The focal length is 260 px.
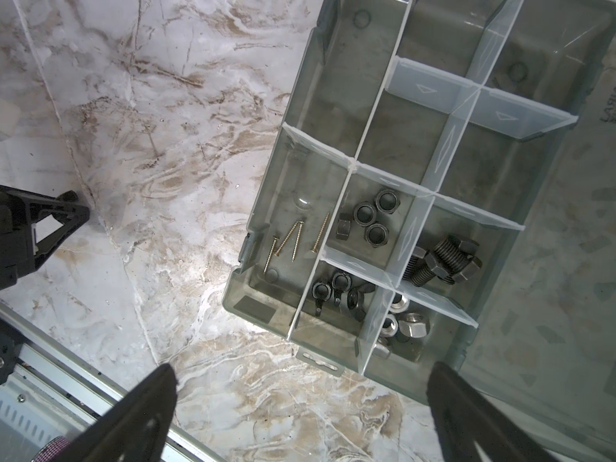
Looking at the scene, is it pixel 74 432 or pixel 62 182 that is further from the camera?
pixel 74 432

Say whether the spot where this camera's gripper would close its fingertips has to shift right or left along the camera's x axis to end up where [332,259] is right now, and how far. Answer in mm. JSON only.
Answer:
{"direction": "right", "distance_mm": 21}

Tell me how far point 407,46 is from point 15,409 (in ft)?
1.955

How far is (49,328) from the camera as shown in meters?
0.310

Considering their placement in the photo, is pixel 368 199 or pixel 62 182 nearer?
pixel 368 199

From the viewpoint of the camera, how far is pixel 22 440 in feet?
1.072

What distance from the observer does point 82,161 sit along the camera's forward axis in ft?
0.931

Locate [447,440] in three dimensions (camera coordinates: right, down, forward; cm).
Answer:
(4.5, 6.3, 8.4)

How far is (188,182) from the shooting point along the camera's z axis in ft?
0.889

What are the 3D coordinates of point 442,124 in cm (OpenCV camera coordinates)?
(12.1, -9.0, 23.7)

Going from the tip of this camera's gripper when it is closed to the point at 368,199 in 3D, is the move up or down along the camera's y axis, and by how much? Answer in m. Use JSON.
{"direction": "up", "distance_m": 0.078}

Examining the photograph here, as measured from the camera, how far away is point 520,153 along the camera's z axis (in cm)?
23.0

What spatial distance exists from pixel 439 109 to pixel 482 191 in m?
0.078

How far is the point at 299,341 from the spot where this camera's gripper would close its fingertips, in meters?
0.134

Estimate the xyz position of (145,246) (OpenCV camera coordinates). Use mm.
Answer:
(-181, 17, 284)

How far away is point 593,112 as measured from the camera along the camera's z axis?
8.76 inches

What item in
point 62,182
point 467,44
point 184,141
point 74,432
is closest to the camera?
point 467,44

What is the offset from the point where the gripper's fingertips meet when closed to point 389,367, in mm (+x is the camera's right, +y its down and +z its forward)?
(76, 66, 143)

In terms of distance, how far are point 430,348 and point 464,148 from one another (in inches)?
7.01

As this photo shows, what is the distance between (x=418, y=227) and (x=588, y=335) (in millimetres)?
196

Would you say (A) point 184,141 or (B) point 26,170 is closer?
(A) point 184,141

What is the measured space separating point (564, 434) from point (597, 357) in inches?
2.94

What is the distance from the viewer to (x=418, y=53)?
9.21 inches

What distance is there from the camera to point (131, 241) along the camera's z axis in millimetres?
286

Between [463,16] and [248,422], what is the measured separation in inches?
16.88

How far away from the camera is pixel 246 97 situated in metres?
0.256

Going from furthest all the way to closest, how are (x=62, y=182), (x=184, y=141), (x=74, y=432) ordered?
1. (x=74, y=432)
2. (x=62, y=182)
3. (x=184, y=141)
